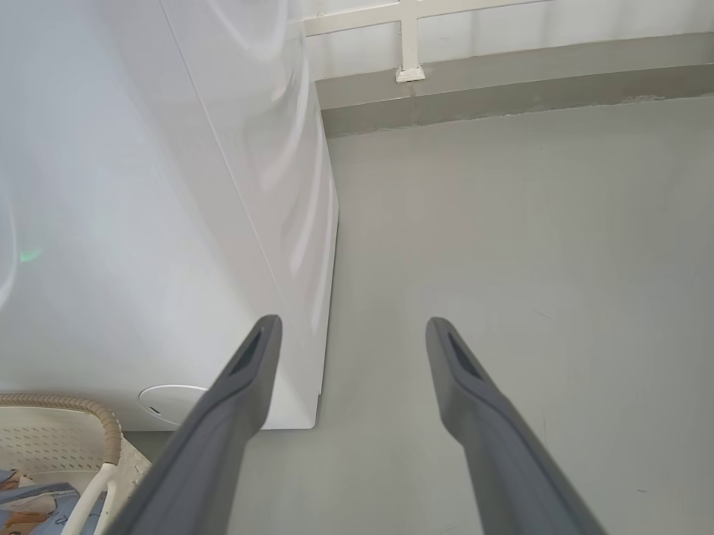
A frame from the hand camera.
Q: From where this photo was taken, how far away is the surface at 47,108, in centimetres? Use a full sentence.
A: Along the camera's viewing axis, the surface at 47,108 is 14.2 cm out.
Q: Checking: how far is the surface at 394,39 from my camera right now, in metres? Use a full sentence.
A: The depth of the surface at 394,39 is 0.879 m.
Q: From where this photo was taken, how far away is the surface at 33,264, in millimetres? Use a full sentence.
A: The estimated depth of the surface at 33,264 from the camera is 208 mm.
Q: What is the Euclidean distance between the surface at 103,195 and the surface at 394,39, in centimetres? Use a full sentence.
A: From the surface at 103,195 to the surface at 394,39 it is 89.8 cm.
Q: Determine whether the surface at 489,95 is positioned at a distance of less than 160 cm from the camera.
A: yes
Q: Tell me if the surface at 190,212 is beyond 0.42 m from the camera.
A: no
